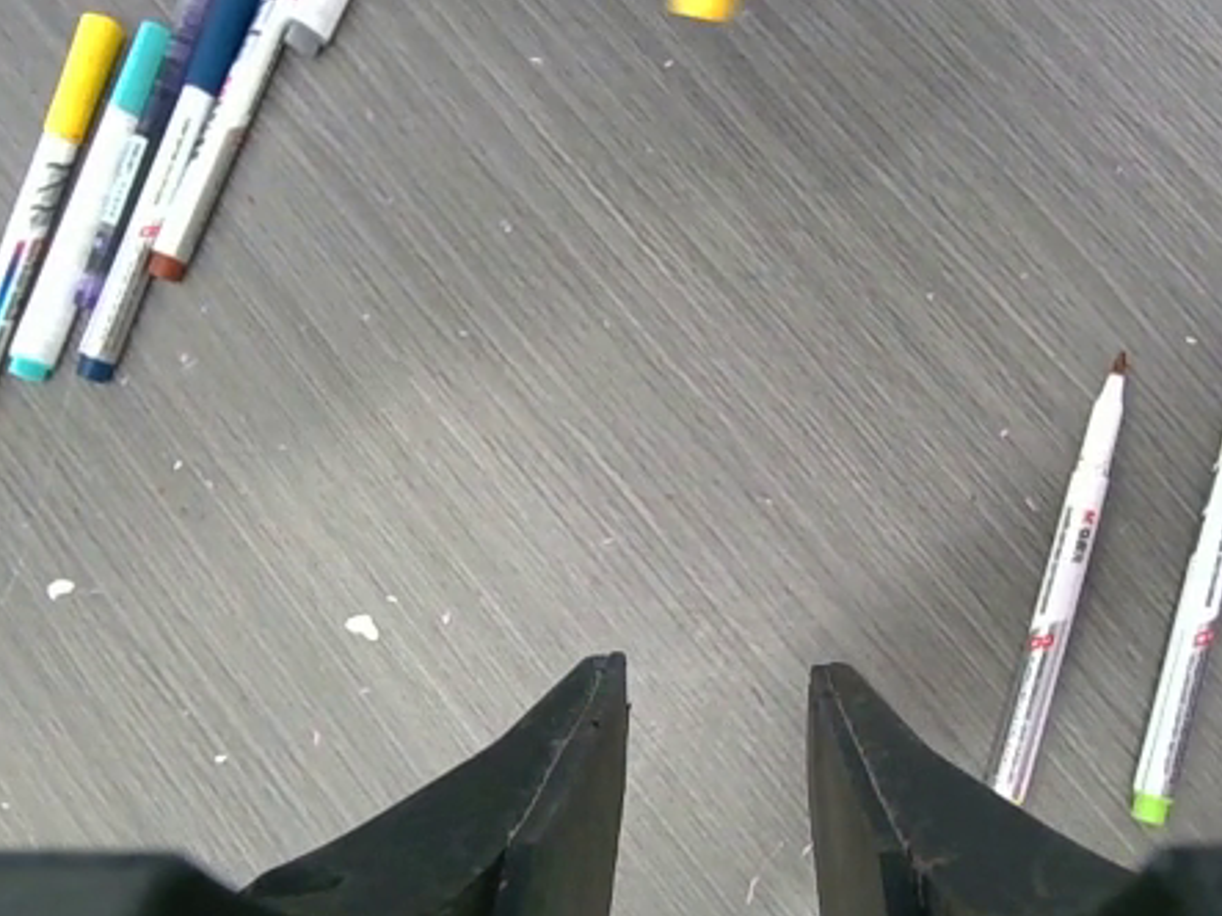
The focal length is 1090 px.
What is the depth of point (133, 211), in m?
0.345
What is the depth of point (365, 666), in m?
0.335
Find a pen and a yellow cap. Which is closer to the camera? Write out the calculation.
Pen: pixel (1215, 555), depth ≈ 29.2 cm
Yellow cap: pixel (97, 37), depth ≈ 34.9 cm
Comparison: 29.2 < 34.9
Closer to the camera: pen
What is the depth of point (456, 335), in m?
0.336
